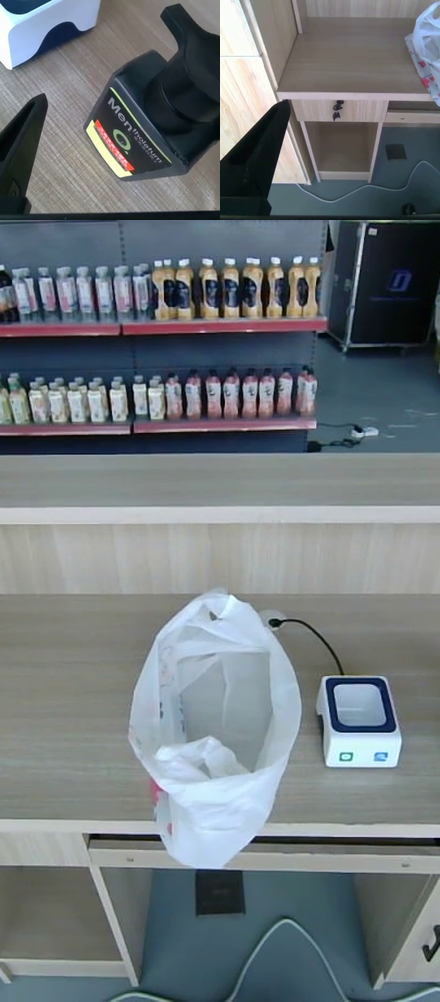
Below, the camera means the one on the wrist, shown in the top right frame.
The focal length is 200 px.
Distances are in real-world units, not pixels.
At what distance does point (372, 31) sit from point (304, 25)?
262 millimetres

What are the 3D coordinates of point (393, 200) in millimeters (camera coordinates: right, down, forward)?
(324, 461, 981)

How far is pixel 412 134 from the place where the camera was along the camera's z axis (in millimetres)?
1200

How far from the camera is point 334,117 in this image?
0.605 meters

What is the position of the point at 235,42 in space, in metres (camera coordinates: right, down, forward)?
(-0.206, -0.148, 0.455)

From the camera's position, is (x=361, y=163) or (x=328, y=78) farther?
(x=361, y=163)

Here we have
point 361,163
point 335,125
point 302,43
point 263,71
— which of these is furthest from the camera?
point 335,125

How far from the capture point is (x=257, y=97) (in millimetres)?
576

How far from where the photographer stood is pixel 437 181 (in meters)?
1.014

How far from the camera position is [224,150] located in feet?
2.631

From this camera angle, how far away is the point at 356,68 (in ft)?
2.009

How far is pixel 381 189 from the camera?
1018 millimetres

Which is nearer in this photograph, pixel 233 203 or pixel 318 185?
pixel 233 203

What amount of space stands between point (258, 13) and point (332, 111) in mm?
317

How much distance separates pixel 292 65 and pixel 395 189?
816 mm

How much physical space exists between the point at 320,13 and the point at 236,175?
2.824 feet

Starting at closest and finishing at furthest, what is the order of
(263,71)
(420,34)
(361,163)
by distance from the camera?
(263,71) < (420,34) < (361,163)

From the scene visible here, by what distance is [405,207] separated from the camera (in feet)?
3.089

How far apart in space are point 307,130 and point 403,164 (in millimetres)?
649

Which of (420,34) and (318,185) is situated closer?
(420,34)

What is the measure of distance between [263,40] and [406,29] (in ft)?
1.795

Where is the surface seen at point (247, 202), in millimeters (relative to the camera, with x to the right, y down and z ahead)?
(-28, 31, 69)

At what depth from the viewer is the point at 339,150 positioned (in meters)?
1.053
